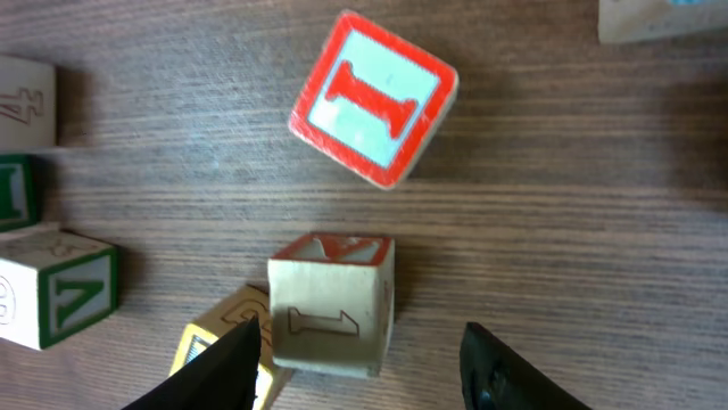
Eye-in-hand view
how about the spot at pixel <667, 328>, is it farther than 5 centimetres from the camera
Yes
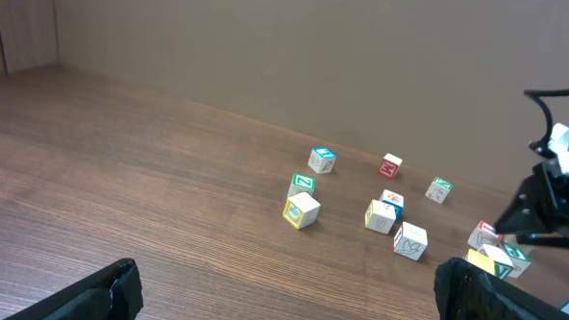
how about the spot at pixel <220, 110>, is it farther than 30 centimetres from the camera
Yes
